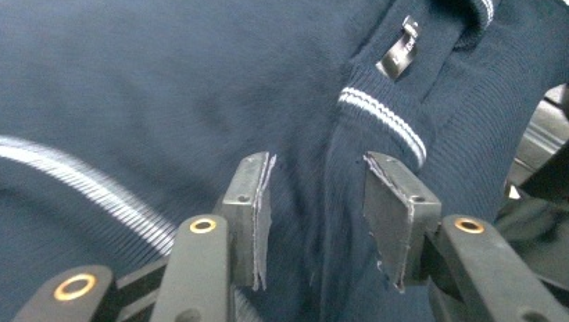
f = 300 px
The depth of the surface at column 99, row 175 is 12.5 cm.
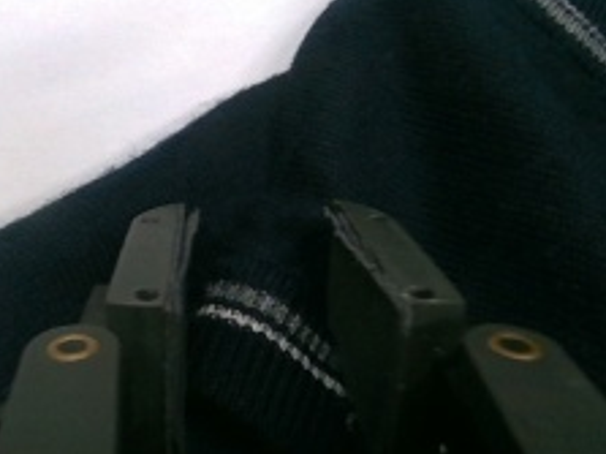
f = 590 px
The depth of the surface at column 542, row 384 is 6.9 cm.
